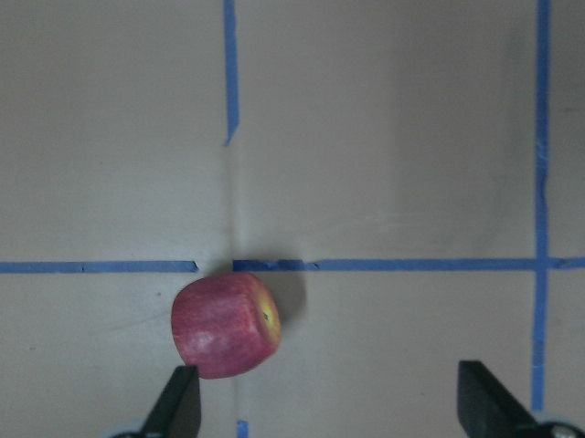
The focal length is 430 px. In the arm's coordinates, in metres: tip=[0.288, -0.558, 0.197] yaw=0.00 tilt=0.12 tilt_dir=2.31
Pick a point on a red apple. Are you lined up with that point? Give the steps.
Red apple: pixel (224, 315)
Going straight down, the gripper lands at: (327, 282)
Offset right in the picture ≈ -0.073 m
Offset up in the picture ≈ -0.014 m
Picture right, in the arm's axes = (cos(yaw), sin(yaw)) = (cos(0.00), sin(0.00)) = (1.000, 0.000)
Picture up, in the arm's axes = (-sin(yaw), cos(yaw)) = (0.000, 1.000)
Move = offset right × picture right + offset up × picture up = -0.073 × (1.000, 0.000) + (-0.014) × (0.000, 1.000) = (-0.073, -0.014) m
New position = tip + move = (0.288, -0.558) + (-0.073, -0.014) = (0.215, -0.572) m
Distance to move = √((-0.073)² + (-0.014)²) = 0.074 m
Lined up (within 0.02 m)? 0.074 ≥ 0.02, so no
